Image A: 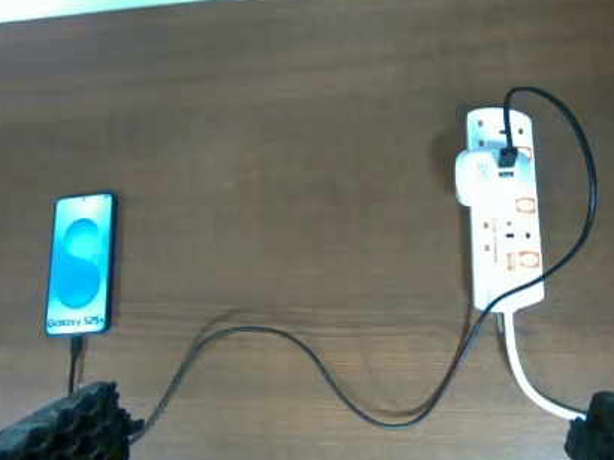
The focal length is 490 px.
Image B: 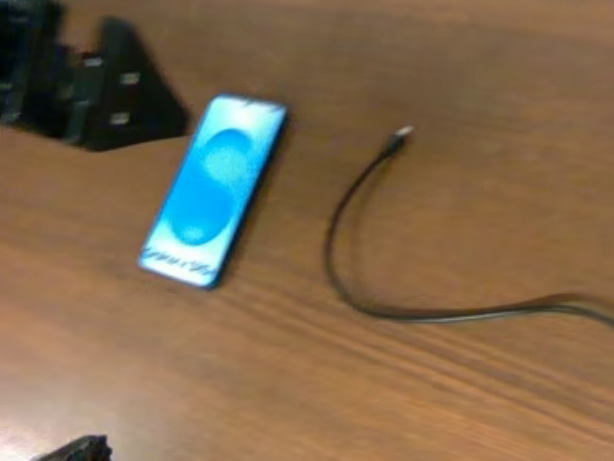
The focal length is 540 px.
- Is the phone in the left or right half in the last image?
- Left.
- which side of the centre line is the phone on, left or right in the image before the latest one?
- Left.
